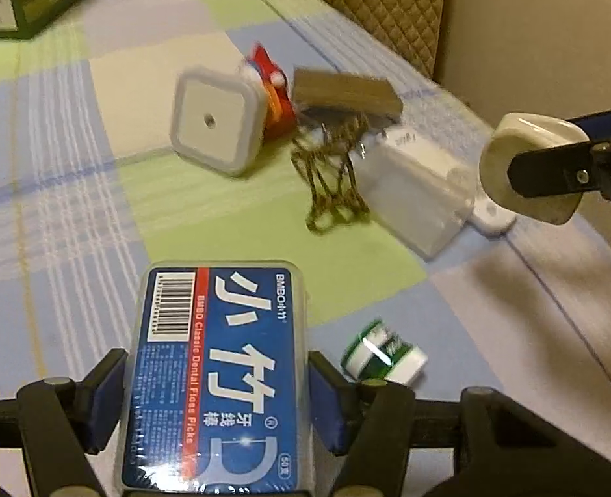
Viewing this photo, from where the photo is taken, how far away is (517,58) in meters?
0.84

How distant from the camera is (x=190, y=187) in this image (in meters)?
0.32

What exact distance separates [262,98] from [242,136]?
1.14 inches

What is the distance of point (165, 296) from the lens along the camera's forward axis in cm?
14.9

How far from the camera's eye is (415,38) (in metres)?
0.89

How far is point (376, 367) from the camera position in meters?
0.22

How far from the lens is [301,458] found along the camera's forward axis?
122mm

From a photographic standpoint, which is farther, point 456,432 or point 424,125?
point 424,125

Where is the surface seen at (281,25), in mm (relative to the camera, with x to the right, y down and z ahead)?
(-20, -247, 499)

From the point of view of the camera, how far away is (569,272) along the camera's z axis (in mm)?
305

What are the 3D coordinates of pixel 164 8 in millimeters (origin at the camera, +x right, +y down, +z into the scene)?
(-159, -287, 510)

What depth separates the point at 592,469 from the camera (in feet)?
0.21

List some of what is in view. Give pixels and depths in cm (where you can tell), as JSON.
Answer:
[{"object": "red toy", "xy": [270, 89]}, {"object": "white square night light", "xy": [218, 125], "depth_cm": 31.5}, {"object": "brass chain", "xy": [331, 183]}, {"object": "small green-white jar", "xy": [383, 359], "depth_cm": 21.6}, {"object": "tan flat box", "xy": [344, 92], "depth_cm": 36.2}, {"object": "clear case", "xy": [416, 196]}]

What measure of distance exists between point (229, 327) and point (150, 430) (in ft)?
0.13

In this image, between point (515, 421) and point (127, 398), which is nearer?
point (515, 421)

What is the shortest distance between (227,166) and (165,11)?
0.30m

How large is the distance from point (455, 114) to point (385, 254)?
19.3 cm
